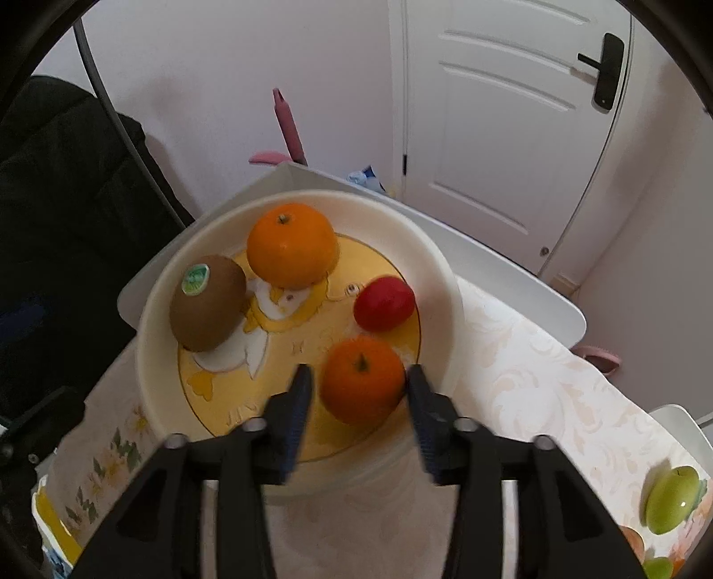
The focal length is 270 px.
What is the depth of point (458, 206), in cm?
111.0
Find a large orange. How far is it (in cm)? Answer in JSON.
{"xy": [290, 243], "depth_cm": 14.9}
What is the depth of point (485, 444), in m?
0.07
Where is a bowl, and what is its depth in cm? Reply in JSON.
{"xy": [147, 338], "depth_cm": 13.6}
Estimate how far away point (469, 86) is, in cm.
65.0
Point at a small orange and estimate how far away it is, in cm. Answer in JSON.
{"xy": [361, 378], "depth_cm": 10.8}
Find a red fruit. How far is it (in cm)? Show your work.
Pixel: (383, 303)
Opposite edges: (361, 328), (406, 283)
Size in the image = sqrt((406 - 361)^2 + (328 - 283)^2) = 64 px
True size ≈ 3.4 cm
Depth = focal length * true size / size in the image = 270 * 3.4 / 64 = 14.3 cm
